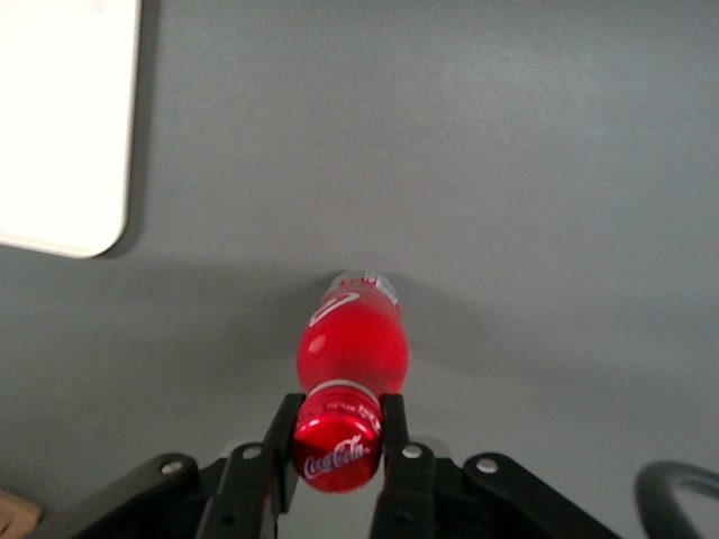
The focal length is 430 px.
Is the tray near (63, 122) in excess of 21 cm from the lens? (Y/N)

Y.

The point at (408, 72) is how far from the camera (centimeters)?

29.7 cm.

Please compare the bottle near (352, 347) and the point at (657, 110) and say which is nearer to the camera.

The bottle near (352, 347).

